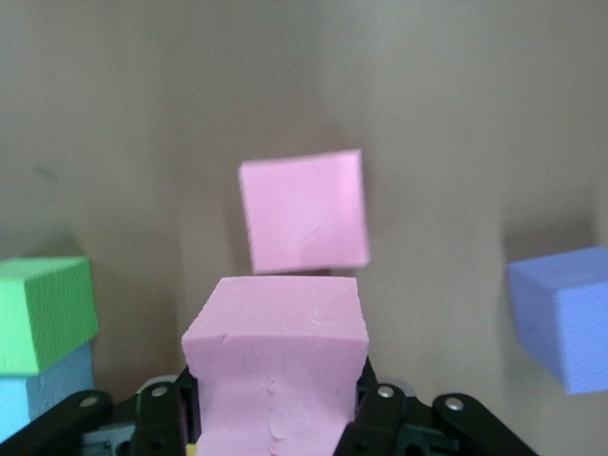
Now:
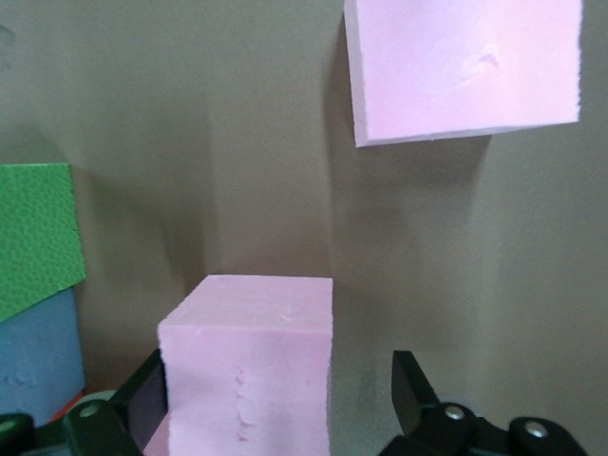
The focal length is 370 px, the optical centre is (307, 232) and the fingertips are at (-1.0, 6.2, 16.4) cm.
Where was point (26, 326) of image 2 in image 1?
[60, 368]
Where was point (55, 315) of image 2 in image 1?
[78, 360]
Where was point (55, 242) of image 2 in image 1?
[79, 310]
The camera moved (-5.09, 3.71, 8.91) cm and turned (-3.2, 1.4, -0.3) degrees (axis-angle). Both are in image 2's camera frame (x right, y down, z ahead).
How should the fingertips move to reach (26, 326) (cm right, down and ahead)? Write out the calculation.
Match in image 1: (60, 368)
Lens distortion: small
Corrected for the turn = (60, 368) rotated by (3.2, -1.4, 0.3) degrees = (51, 346)
Disparity in x = 51 - 26 = 25 px
Pixels from centre = 51 - 307 = -256 px
Depth = (focal length * move right - pixels from centre * move ahead) / disparity = (370 * (-5.09) - (-256) * 8.91) / 25 = (-1883.3 - (-2280.96)) / 25 = 397.66 / 25 = 15.9 cm
Right of the camera ~ -12.2 cm
Down from the camera ~ 4.1 cm
From the fingertips = (right, down, depth) - fingertips = (-12.2, 4.1, 15.9) - (-1.0, 6.2, 16.4) = (-11.2, -2.1, -0.5) cm
Between the fingers? no
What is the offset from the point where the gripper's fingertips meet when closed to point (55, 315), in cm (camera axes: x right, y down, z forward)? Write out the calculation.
Match in image 1: (78, 360)
Lens distortion: small
Corrected for the turn = (78, 360) rotated by (3.2, -1.4, 0.3) degrees = (69, 338)
Disparity in y = 338 - 315 = 23 px
Pixels from centre = 338 - 232 = 106 px
Depth = (focal length * move down - pixels from centre * move ahead) / disparity = (370 * 3.71 - 106 * 8.91) / 23 = (1372.7 - 944.46) / 23 = 428.24 / 23 = 18.6 cm
Right of the camera ~ -12.9 cm
Down from the camera ~ 4.3 cm
From the fingertips = (right, down, depth) - fingertips = (-12.9, 4.3, 18.6) - (-1.0, 6.2, 16.4) = (-11.9, -1.9, 2.2) cm
Between the fingers? no
